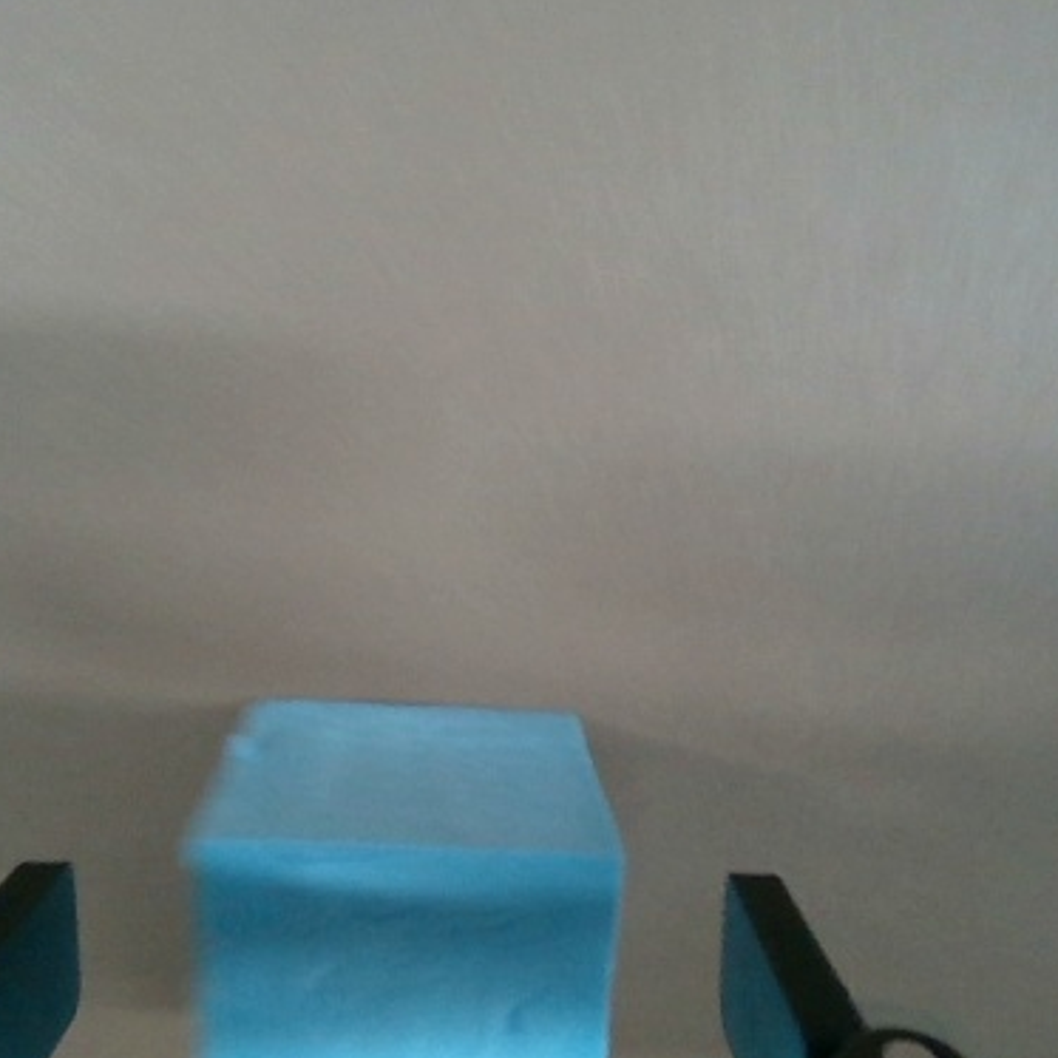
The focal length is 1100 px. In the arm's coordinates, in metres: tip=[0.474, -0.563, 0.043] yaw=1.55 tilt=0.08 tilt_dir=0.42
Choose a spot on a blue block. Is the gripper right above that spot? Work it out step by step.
Blue block: pixel (409, 866)
Going straight down, the gripper lands at: (402, 938)
Gap right in the image ≈ 0.002 m
Gap up in the image ≈ 0.017 m
Image right, in the arm's axes = (cos(yaw), sin(yaw)) = (cos(1.55), sin(1.55)) = (0.021, 1.000)
Image up, in the arm's axes = (-sin(yaw), cos(yaw)) = (-1.000, 0.021)
Move = gap right · image right + gap up · image up = 0.002 · (0.021, 1.000) + 0.017 · (-1.000, 0.021) = (-0.017, 0.002) m
New position = tip + move = (0.474, -0.563) + (-0.017, 0.002) = (0.457, -0.561) m
Length of the move = √((-0.017)² + 0.002²) = 0.017 m
Lined up (within 0.02 m)? 0.017 < 0.02, so yes
